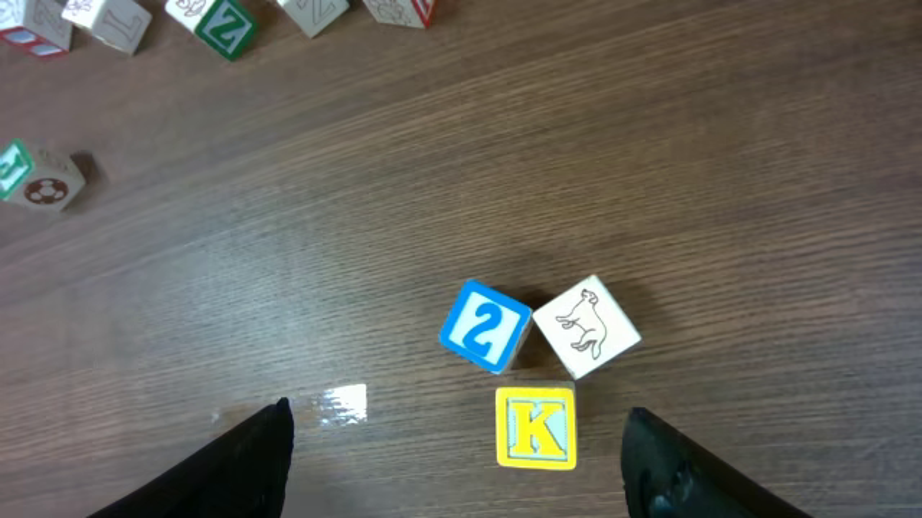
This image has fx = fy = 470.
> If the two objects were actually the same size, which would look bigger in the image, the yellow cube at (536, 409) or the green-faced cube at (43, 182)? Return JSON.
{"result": "the yellow cube"}
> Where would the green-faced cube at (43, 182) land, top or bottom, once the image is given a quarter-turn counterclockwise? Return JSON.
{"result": "bottom"}
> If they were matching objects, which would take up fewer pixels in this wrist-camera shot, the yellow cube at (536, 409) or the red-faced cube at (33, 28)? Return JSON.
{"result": "the red-faced cube"}
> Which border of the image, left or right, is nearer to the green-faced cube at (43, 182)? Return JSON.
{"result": "left"}
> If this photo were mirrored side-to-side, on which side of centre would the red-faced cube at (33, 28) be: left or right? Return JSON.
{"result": "right"}
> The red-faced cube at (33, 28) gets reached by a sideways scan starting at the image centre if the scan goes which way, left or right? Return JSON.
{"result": "left"}
